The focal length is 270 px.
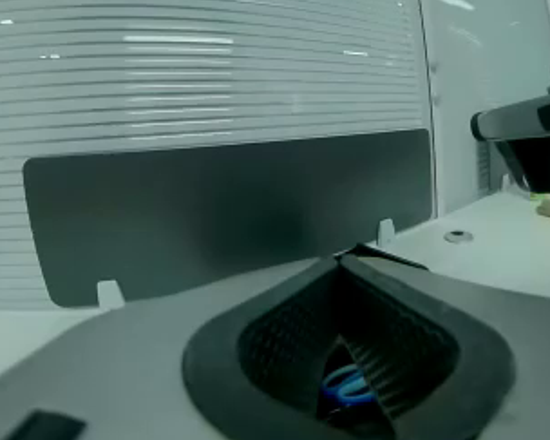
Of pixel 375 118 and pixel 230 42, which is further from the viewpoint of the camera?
pixel 375 118

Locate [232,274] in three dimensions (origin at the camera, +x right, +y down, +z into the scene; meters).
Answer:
(-0.075, 0.096, 0.508)

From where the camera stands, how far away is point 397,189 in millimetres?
583

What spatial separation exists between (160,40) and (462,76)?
2.665 ft

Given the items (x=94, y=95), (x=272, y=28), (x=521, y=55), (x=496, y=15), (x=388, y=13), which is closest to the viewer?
(x=94, y=95)

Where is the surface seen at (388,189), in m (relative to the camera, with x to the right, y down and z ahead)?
(0.248, -0.059, 0.573)

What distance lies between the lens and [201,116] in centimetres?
45.4

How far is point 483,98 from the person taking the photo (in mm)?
669

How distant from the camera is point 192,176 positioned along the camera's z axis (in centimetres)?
43.6

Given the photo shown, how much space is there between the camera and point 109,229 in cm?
42.1

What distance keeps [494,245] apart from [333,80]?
1.646 feet

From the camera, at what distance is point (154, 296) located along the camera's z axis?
475 mm

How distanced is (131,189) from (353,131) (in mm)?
439

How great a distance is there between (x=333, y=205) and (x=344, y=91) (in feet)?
0.80

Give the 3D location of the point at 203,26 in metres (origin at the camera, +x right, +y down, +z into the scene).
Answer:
(-0.144, -0.328, 0.403)

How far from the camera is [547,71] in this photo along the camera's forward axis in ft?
2.70

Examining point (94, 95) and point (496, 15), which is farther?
point (496, 15)

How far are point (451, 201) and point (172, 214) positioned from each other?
71.7cm

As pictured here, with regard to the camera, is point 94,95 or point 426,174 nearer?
point 94,95

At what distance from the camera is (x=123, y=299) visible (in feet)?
1.51

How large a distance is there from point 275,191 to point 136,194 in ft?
0.74

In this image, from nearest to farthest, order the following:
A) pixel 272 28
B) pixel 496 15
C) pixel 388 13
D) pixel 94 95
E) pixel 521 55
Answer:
pixel 94 95 < pixel 272 28 < pixel 388 13 < pixel 496 15 < pixel 521 55

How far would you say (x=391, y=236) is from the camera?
598 mm
